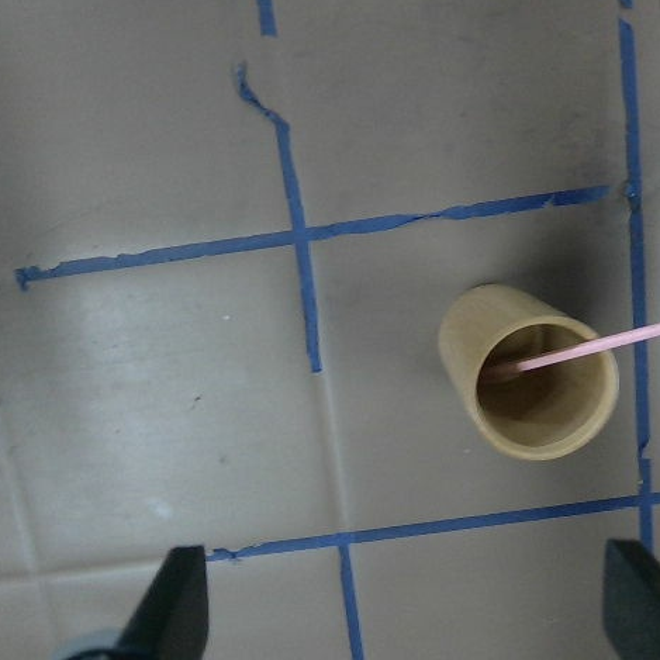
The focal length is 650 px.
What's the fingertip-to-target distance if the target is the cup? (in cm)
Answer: 27.0 centimetres.
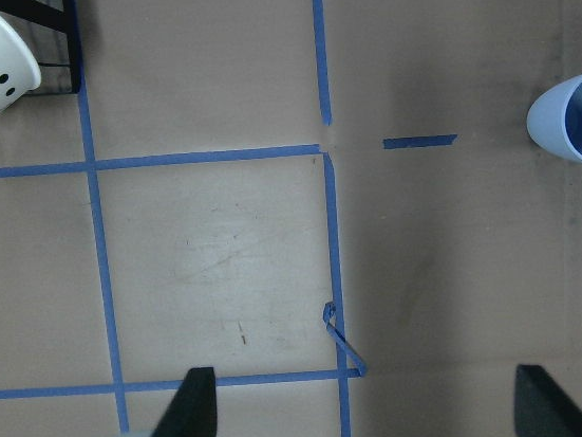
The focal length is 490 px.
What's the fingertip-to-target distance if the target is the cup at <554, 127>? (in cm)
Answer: 31.5 centimetres.
